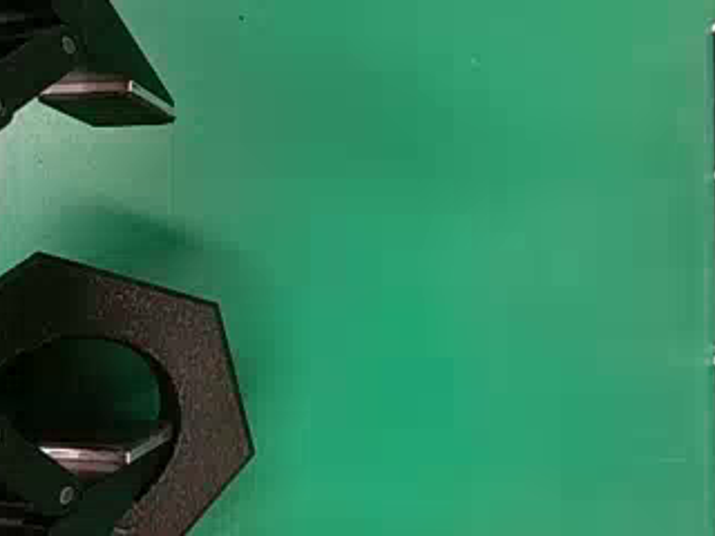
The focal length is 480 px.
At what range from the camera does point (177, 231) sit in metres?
0.199

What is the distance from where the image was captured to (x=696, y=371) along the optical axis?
1.193ft

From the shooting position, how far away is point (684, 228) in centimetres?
38.2

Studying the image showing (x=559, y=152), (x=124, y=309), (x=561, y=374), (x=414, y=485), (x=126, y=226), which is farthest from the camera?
(x=559, y=152)

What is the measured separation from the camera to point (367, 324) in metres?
0.233

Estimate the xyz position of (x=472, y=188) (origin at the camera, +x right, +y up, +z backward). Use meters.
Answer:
(0.067, 0.046, -0.275)

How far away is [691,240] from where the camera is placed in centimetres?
38.5

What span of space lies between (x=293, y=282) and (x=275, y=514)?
9.8cm

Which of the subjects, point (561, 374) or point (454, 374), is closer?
point (454, 374)

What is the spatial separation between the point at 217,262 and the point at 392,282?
0.084 meters

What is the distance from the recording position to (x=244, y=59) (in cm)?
22.1

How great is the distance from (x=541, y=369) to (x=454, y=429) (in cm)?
7.4

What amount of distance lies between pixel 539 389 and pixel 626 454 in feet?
0.317

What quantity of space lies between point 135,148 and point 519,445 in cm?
24.3

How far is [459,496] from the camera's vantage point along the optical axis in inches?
9.61

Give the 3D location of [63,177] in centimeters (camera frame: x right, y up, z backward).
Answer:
(-10.7, 3.3, -18.4)

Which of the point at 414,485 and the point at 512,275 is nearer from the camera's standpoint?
the point at 414,485

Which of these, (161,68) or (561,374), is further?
(561,374)

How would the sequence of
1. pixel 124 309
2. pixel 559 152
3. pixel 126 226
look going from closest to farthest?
pixel 124 309 < pixel 126 226 < pixel 559 152

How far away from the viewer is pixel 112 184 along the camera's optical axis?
0.191 metres

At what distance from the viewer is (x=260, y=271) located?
0.696 feet

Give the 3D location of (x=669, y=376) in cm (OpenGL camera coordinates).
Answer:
(23.6, -8.2, -34.6)

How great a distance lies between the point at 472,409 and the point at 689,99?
368 millimetres
